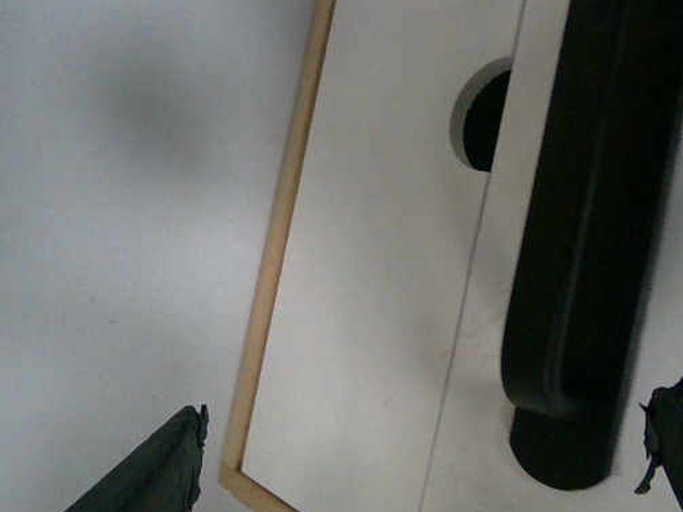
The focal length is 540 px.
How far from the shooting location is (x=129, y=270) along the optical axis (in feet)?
0.757

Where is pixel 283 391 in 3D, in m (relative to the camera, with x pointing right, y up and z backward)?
(-0.026, -0.061, -0.242)

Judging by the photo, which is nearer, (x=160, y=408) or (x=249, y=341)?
(x=160, y=408)

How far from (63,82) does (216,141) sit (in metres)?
0.067

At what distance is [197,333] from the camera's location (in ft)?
0.836

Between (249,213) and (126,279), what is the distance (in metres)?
0.067

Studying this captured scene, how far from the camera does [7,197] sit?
0.198 metres

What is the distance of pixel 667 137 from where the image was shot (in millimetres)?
138

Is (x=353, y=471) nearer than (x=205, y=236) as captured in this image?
Yes

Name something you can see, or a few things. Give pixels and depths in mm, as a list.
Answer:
- handle (589, 200): 124 mm

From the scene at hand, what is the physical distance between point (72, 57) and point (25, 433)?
0.145 metres

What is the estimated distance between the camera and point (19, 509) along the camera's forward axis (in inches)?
8.19

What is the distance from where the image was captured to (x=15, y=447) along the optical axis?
0.206 m

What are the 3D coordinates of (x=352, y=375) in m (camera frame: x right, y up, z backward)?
(0.004, -0.047, -0.211)

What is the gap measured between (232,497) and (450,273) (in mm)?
177

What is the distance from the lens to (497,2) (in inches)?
7.59

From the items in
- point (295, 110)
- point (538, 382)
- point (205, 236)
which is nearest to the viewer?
point (538, 382)

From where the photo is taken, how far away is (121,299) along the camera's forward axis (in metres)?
0.229
